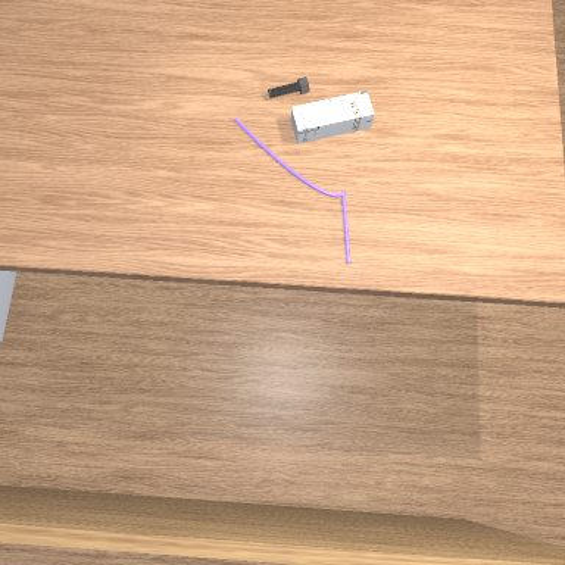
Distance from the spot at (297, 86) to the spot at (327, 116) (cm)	9.0
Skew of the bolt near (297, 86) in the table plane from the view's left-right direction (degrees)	16
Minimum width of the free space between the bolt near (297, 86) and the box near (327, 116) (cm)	3.8
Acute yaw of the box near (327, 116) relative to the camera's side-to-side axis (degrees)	14
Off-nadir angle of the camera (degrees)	17
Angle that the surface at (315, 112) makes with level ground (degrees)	0
